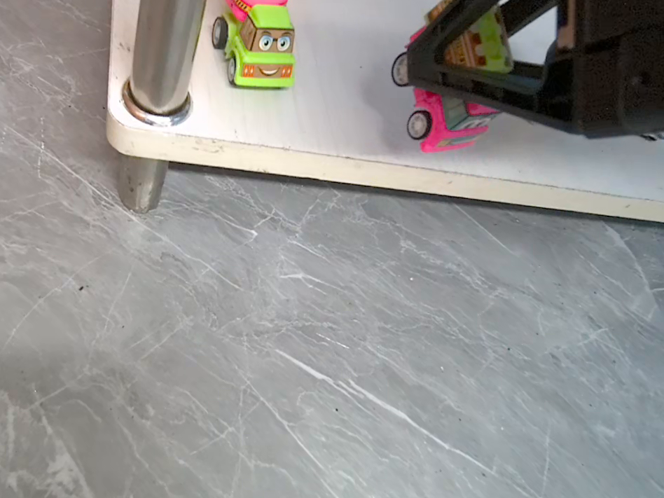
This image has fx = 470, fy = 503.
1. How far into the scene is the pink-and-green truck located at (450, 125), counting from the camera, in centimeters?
21.7cm
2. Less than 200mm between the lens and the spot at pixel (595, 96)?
Yes
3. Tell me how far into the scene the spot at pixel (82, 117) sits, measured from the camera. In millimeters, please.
253mm
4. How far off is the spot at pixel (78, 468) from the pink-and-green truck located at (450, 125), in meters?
0.203m
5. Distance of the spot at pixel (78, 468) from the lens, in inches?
6.6in
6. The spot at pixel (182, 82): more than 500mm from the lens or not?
No
